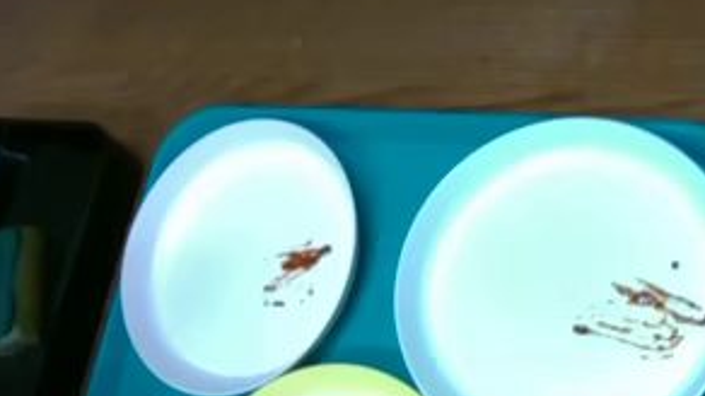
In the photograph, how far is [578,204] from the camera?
42.8 cm

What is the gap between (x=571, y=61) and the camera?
47.0 centimetres

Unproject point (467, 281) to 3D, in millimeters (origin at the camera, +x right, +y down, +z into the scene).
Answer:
(66, 48, 444)

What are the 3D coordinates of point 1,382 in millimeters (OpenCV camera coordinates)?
(-264, 141, 608)

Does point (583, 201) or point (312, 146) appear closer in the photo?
point (583, 201)

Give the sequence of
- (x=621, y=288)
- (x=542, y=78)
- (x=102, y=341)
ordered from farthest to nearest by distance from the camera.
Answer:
1. (x=102, y=341)
2. (x=542, y=78)
3. (x=621, y=288)

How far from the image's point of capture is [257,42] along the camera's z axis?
0.61 metres

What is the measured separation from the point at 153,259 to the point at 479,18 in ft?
0.91

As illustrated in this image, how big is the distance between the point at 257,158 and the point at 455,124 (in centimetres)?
14.6

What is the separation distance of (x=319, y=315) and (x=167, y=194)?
0.16 meters

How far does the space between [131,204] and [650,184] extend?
37.9cm

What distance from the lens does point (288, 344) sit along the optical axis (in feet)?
1.60

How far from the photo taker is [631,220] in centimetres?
41.0

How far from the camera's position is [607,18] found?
46.8 centimetres

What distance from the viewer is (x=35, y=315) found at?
0.60 metres

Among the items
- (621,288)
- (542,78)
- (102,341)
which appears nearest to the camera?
(621,288)

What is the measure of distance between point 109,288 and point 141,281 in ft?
0.16

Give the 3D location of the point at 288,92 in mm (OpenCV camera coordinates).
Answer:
(-43, -73, 573)

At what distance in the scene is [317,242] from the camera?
506 mm

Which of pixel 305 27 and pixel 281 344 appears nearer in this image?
pixel 281 344

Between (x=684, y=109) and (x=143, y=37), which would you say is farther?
(x=143, y=37)

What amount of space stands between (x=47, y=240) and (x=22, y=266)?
0.03m

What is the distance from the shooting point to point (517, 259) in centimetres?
43.4
